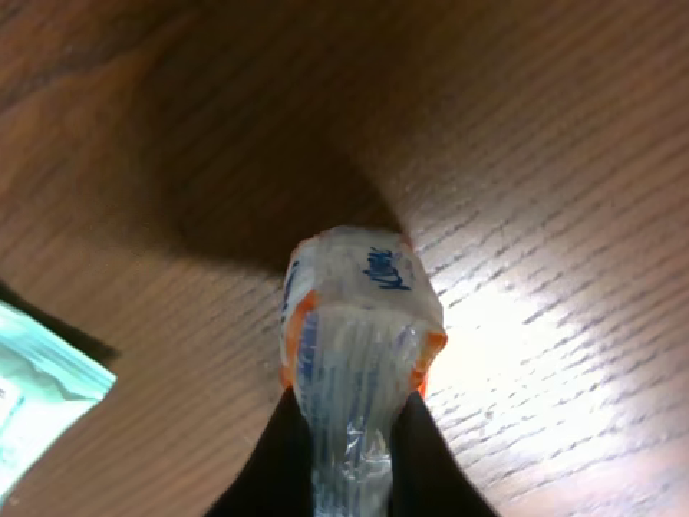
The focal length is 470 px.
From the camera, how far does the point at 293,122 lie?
4.34 inches

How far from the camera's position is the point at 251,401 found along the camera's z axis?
137 mm

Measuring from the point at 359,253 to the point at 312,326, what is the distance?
0.026 m

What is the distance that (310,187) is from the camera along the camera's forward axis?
0.115m

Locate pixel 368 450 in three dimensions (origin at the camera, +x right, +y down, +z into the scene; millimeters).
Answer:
(4, 32, 78)

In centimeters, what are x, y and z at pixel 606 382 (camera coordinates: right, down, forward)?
(7.2, 3.4, 12.8)

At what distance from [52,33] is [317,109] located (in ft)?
0.211

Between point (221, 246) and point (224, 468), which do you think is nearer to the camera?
point (221, 246)

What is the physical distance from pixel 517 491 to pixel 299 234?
0.340 feet

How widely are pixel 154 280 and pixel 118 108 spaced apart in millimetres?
45

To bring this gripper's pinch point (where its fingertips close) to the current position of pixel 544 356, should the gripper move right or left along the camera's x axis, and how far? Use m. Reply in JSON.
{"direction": "right", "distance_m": 0.055}

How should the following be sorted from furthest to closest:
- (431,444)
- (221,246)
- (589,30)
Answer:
(221,246) → (589,30) → (431,444)

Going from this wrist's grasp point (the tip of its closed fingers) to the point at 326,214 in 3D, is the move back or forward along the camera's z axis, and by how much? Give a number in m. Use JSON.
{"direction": "forward", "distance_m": 0.022}

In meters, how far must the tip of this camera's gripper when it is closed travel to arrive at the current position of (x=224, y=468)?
0.071

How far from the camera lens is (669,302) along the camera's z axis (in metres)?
0.119

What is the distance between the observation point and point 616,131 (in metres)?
0.106

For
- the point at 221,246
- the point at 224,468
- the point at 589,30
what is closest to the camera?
the point at 589,30

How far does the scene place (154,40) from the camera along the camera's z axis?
106 millimetres

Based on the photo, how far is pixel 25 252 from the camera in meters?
0.126

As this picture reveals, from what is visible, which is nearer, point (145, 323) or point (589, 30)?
point (589, 30)

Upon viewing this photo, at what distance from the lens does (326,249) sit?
0.328 feet

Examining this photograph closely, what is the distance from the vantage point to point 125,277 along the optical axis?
0.127 m

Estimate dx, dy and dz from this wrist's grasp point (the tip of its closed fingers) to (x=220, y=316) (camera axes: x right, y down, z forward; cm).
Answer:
(-3.4, -1.8, 3.4)

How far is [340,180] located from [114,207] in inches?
2.34

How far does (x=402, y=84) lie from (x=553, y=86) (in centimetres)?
3.4

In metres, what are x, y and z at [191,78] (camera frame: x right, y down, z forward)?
(-0.036, -0.042, 0.108)

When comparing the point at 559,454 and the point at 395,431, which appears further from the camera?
the point at 559,454
